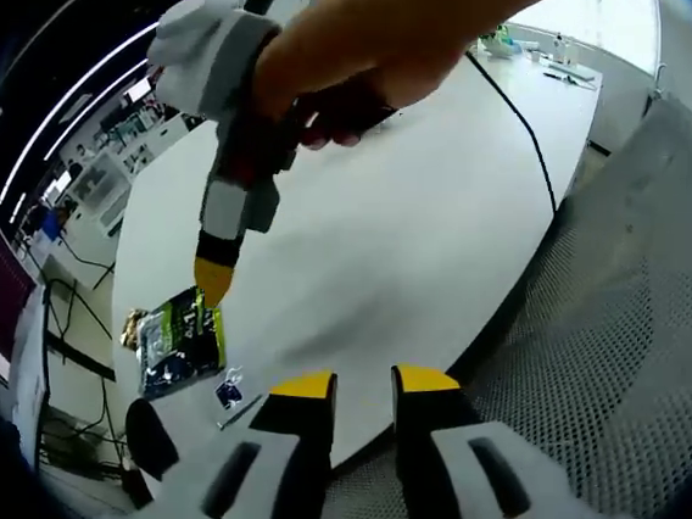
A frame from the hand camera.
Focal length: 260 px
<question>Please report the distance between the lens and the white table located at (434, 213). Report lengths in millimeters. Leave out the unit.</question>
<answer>254</answer>
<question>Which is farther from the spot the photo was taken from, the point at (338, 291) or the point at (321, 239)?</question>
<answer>point at (321, 239)</answer>
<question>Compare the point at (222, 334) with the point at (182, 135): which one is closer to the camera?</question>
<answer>point at (222, 334)</answer>
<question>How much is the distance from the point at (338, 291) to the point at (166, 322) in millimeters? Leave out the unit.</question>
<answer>222</answer>
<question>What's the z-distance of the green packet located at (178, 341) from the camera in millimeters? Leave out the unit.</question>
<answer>233</answer>
